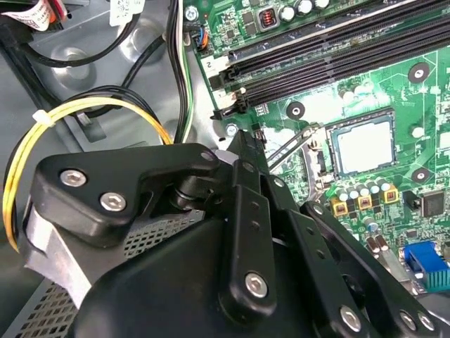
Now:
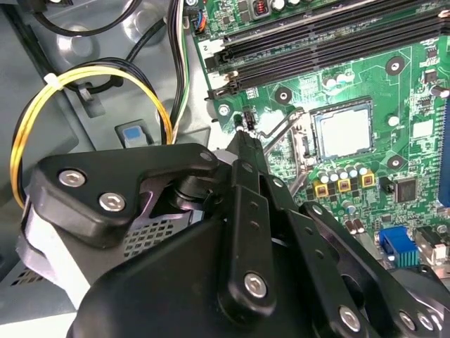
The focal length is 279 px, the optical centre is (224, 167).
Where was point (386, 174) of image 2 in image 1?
[410, 188]
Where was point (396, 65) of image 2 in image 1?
[420, 72]
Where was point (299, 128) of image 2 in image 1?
[314, 144]
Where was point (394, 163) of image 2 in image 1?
[419, 176]
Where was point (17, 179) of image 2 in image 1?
[11, 224]
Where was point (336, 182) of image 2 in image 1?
[356, 199]
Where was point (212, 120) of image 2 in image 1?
[219, 139]
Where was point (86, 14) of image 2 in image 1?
[80, 35]
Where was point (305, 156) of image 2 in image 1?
[321, 173]
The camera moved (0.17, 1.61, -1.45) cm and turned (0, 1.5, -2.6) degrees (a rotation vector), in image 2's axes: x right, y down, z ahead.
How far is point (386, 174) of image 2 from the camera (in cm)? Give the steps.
In image 1: (410, 188)
Lens distortion: small
With the camera's turn undone = (410, 188) rotated by (0, -1.5, 2.6) degrees = (399, 196)
Parallax in y = 196 - 174 = 22 px
Pixels from centre = 196 - 167 = 29 px
Depth = (focal length · move down - pixels from centre · move ahead) / parallax = (279 · 1.61 - 29 · (-1.45)) / 22 = (449.19 - (-42.05)) / 22 = 491.24 / 22 = 22.3 cm
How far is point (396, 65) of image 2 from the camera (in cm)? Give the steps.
In image 1: (420, 72)
Lens distortion: small
With the camera's turn undone = (420, 72) rotated by (0, -1.5, 2.6) degrees = (413, 82)
Parallax in x = 413 - 396 = 17 px
Pixels from centre = 413 - 224 = 189 px
Depth = (focal length · move right - pixels from centre · move ahead) / parallax = (279 · 0.17 - 189 · (-1.45)) / 17 = (47.43 - (-274.05)) / 17 = 321.48 / 17 = 18.9 cm
